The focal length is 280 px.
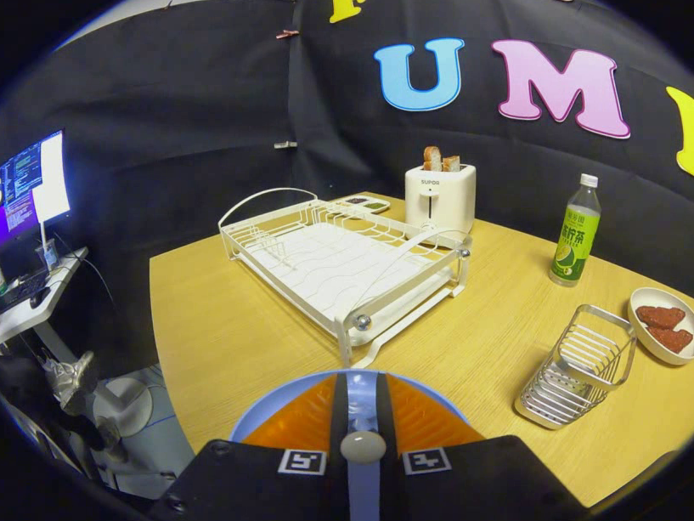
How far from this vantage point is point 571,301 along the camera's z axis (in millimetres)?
335

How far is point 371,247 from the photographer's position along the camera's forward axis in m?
0.546

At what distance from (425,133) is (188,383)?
2.873 feet

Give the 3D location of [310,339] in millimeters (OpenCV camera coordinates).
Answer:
(-47, 114, 338)

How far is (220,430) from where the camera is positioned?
21.1 centimetres

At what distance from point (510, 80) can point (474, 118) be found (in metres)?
0.177

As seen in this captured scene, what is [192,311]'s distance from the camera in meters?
0.405

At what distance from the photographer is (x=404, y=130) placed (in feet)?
2.542

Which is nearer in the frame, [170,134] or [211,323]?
[211,323]

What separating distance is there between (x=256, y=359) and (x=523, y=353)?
32.6 cm

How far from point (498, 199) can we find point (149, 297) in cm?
133.2

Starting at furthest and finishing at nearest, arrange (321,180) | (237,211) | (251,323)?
(321,180) > (237,211) > (251,323)

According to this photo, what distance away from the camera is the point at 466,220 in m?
0.521

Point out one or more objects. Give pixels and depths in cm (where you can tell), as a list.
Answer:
- small bowl [666,325]
- metal wire basket [578,365]
- spoon [363,446]
- blue plate [257,418]
- lit monitor [23,191]
- wooden table [222,331]: 35.9 cm

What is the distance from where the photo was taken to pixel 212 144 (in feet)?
2.903

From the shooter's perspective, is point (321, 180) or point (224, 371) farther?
point (321, 180)

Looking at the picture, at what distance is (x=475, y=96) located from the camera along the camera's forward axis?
56.4 centimetres

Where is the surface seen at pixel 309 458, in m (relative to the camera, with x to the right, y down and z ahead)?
(-0.013, 0.067, 0.062)
